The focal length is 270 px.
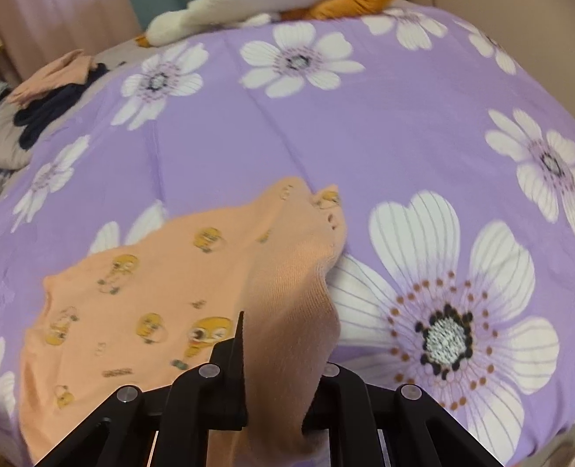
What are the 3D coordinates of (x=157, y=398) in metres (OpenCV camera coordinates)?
(-0.038, 0.049, 0.062)

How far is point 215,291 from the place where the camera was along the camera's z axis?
0.192 m

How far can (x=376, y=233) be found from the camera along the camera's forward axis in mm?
218

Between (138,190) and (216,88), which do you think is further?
(216,88)

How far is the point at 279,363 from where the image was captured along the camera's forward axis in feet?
0.221

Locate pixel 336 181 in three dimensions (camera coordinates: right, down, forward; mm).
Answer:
(48, -50, 258)

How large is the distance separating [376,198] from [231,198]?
140mm

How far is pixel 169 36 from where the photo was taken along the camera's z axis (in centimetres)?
62.4

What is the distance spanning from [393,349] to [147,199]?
0.970 feet

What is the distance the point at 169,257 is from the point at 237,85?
0.358 m

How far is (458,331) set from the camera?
6.18 inches

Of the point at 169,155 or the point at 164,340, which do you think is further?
the point at 169,155

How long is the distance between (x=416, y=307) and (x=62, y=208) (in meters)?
0.500

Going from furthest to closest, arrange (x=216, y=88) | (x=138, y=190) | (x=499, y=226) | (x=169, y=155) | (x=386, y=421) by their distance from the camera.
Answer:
1. (x=216, y=88)
2. (x=169, y=155)
3. (x=138, y=190)
4. (x=499, y=226)
5. (x=386, y=421)

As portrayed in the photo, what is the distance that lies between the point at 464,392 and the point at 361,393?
13.5cm

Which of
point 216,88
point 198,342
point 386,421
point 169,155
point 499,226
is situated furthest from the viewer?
point 216,88

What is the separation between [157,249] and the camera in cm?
22.6

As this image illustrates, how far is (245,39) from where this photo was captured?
0.460 metres

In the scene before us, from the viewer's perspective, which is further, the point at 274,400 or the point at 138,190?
the point at 138,190

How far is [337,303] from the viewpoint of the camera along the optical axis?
189 millimetres

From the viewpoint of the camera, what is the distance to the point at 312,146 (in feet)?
0.969

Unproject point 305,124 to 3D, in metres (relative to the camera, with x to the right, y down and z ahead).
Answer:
(0.024, -0.140, 0.326)

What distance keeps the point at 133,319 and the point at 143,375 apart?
5.1 cm
